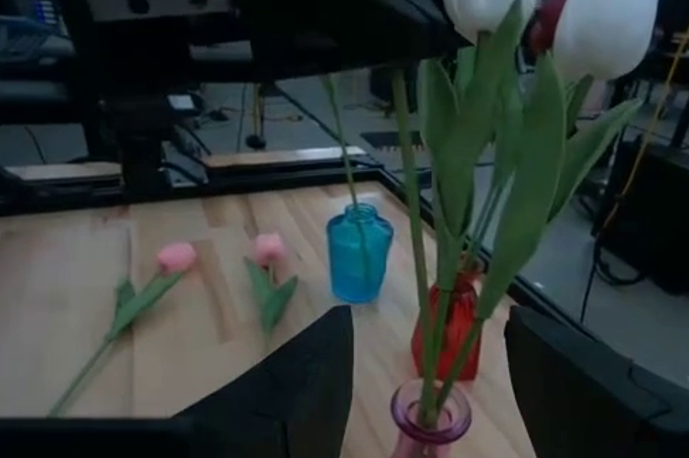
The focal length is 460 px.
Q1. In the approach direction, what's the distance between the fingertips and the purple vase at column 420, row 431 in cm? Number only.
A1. 5.5

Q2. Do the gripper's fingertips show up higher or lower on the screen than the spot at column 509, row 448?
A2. higher

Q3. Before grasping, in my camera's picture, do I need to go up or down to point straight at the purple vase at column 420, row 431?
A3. down

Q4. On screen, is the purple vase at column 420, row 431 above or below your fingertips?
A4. below

